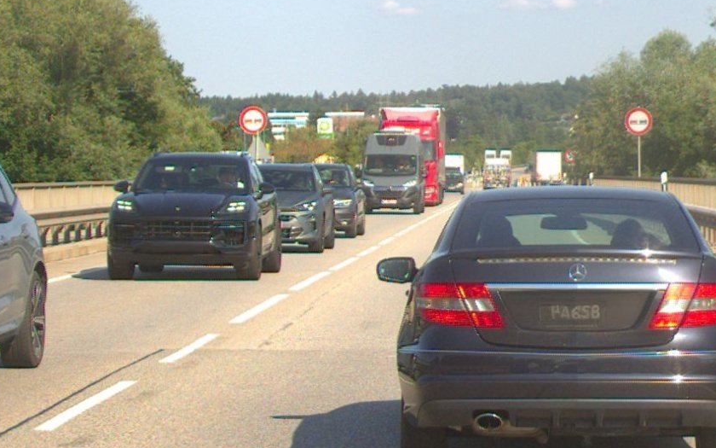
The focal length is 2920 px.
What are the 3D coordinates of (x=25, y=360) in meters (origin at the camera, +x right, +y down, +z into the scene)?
(-2.63, 1.07, 23.36)

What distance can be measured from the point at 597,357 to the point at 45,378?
8992mm

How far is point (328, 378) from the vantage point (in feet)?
70.2

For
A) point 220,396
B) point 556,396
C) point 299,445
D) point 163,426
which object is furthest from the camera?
point 220,396

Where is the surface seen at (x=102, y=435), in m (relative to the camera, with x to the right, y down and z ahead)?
(-1.45, 1.19, 16.70)

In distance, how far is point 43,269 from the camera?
828 inches

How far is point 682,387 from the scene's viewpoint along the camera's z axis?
42.3 feet

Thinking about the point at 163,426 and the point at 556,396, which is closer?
the point at 556,396

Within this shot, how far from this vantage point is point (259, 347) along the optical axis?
2500 centimetres

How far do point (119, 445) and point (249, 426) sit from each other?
1.24 metres

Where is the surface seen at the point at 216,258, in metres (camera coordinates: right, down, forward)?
(-1.85, 0.44, 38.27)

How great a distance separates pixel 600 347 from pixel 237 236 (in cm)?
2549

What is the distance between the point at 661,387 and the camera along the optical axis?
12.9m

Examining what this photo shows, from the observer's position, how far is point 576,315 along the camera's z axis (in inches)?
508

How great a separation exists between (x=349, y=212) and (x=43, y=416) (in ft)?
112

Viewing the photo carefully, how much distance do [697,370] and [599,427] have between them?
0.51 m

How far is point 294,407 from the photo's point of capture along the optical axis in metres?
18.6

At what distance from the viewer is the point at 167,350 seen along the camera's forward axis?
81.3ft

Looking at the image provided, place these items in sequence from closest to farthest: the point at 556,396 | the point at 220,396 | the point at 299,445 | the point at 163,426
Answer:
1. the point at 556,396
2. the point at 299,445
3. the point at 163,426
4. the point at 220,396

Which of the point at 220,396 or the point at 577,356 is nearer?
the point at 577,356

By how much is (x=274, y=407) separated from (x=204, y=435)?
1967 mm

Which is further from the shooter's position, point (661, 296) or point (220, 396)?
point (220, 396)

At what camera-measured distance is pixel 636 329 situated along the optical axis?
13.0 m
